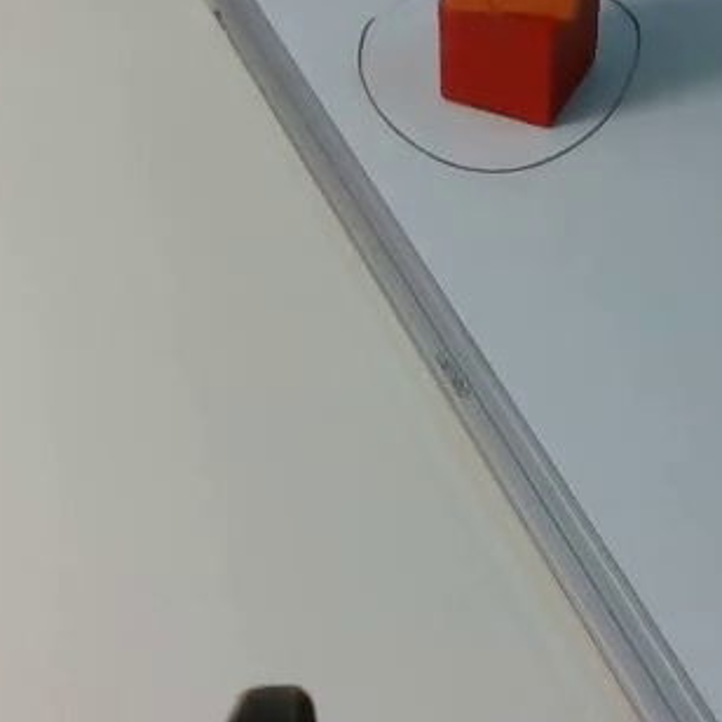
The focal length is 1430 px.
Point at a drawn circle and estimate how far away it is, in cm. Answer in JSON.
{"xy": [474, 139], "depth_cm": 59.1}
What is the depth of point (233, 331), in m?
0.534
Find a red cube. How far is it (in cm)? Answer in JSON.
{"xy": [514, 66], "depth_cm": 57.4}
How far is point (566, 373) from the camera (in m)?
0.506
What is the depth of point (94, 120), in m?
0.620
